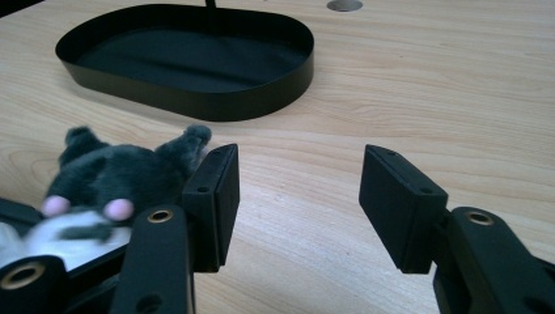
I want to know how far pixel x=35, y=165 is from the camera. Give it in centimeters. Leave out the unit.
22.4
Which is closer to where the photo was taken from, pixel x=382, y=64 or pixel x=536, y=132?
pixel x=536, y=132
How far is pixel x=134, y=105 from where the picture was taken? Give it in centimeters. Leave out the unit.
26.9
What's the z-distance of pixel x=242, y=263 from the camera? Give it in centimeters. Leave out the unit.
15.6
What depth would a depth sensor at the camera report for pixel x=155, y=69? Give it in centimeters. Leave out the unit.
30.7
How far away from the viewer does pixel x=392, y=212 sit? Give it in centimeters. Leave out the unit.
8.3
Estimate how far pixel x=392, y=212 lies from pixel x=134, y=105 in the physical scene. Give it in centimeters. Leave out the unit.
26.0
